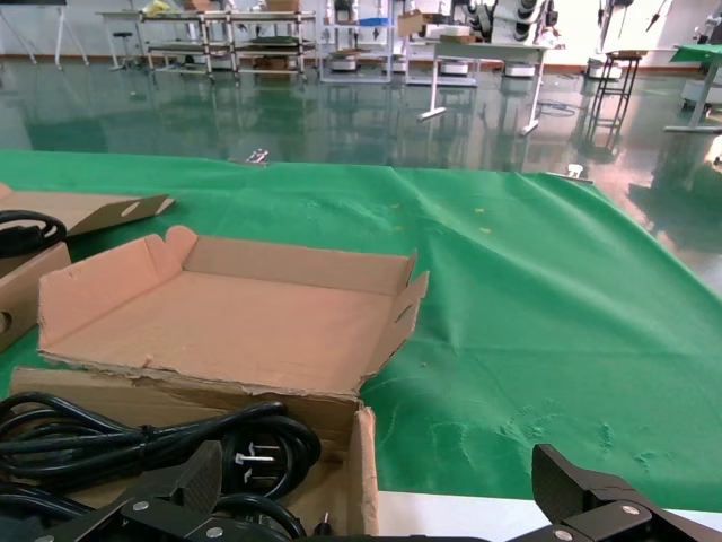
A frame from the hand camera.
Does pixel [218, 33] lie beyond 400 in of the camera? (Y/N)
N
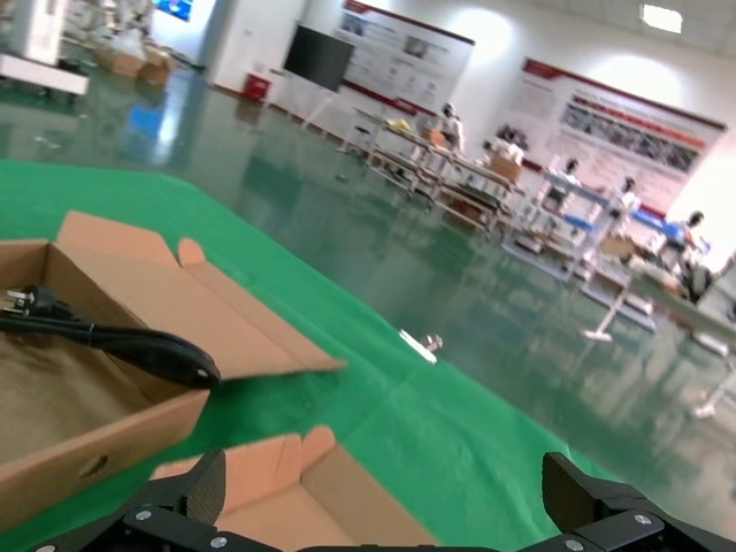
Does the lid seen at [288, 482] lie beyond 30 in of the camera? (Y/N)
N
